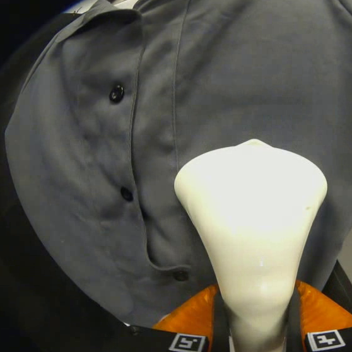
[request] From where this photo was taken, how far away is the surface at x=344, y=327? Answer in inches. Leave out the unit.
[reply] 1.8
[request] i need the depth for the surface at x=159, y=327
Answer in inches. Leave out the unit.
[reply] 3.3
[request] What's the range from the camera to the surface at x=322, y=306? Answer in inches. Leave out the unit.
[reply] 2.8
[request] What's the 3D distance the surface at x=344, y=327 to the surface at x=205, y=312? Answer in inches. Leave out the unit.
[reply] 3.2
